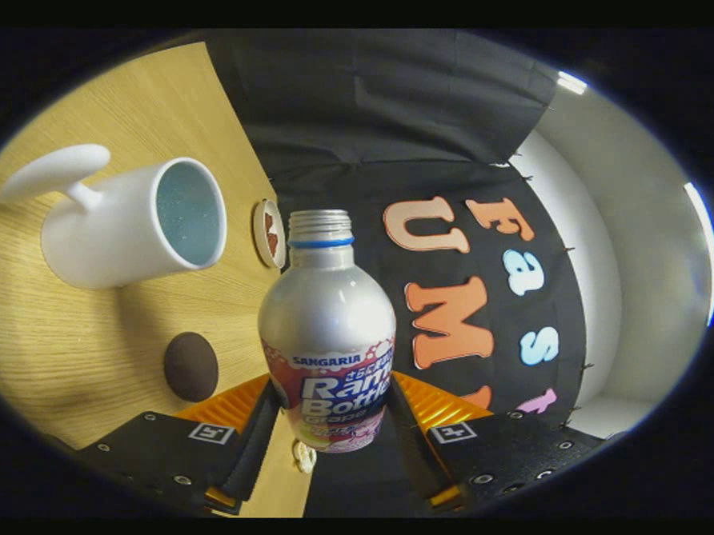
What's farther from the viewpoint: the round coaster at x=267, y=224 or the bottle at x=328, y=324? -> round coaster
